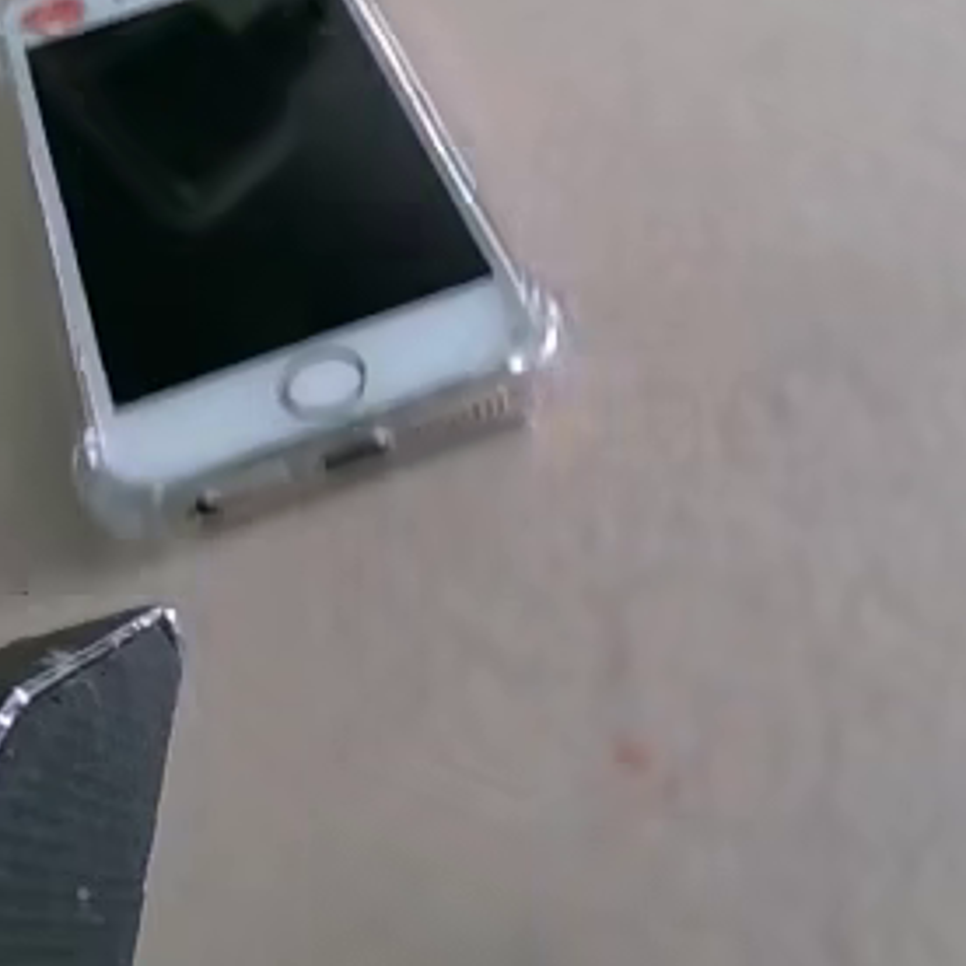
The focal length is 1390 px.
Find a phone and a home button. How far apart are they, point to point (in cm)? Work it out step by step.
Phone: pixel (295, 295), depth ≈ 18.8 cm
Home button: pixel (327, 383), depth ≈ 17.7 cm
Difference in the image plane ≈ 1.4 cm
Depth difference = 18.8 − 17.7 = 1.1 cm
Distance = √(difference in the image plane² + depth difference²) = √(1.4² + 1.1²) = 1.8 cm
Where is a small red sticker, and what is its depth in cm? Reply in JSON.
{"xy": [61, 12], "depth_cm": 23.7}
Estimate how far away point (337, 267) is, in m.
0.191
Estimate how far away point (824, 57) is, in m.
0.213
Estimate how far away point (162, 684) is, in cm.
10.0
